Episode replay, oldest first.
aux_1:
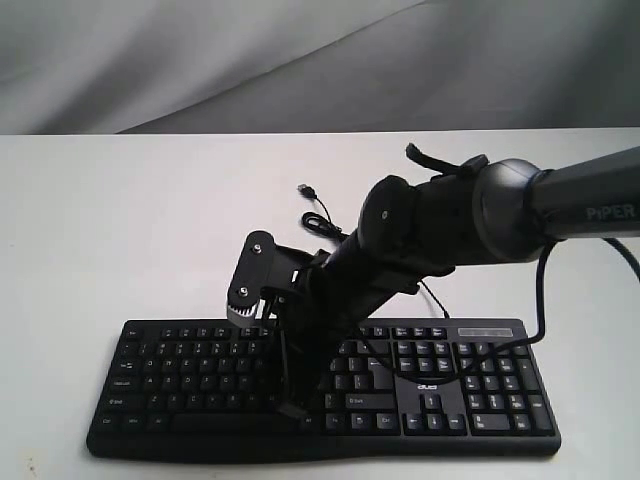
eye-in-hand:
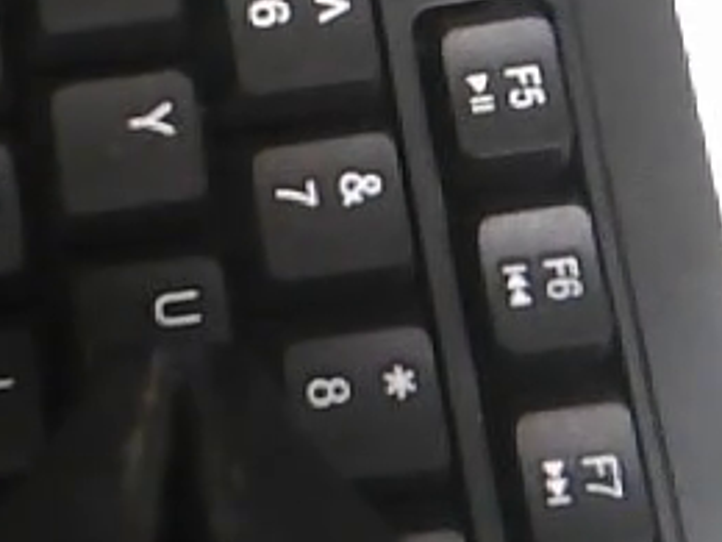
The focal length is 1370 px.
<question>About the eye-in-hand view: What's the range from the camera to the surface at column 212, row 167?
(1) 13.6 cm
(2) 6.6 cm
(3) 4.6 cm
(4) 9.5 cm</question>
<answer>(1)</answer>
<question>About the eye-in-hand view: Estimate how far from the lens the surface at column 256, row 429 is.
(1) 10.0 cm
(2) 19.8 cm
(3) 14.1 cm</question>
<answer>(1)</answer>
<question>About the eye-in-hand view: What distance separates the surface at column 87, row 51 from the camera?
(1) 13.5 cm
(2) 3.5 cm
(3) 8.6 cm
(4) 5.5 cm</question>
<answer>(1)</answer>
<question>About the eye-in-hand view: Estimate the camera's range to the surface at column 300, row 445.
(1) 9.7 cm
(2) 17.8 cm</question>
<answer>(1)</answer>
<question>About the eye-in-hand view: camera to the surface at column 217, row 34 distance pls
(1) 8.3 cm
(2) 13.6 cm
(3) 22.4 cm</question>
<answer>(2)</answer>
